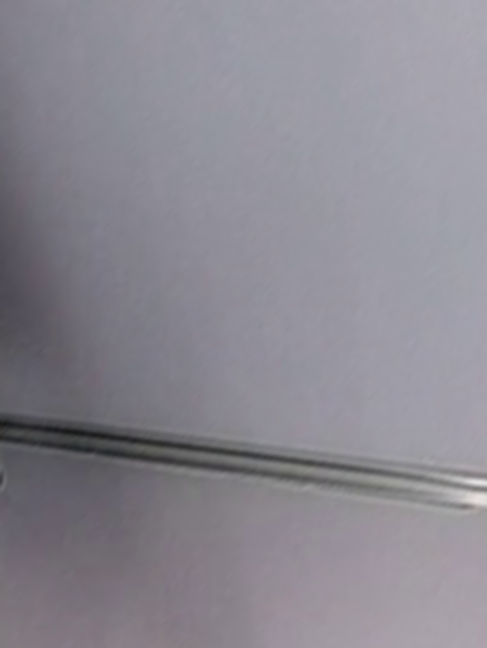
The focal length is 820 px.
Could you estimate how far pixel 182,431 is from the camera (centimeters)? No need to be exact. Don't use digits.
one hundred three centimetres
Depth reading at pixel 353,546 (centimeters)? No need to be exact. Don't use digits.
ninety-three centimetres
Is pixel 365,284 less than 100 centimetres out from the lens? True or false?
true
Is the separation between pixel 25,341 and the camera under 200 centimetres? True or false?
true
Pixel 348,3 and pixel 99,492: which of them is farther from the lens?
pixel 99,492
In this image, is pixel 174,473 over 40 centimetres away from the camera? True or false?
true
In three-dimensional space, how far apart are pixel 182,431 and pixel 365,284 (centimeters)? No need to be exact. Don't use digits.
thirty-six centimetres
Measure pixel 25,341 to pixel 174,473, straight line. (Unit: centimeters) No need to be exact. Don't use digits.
twenty-five centimetres
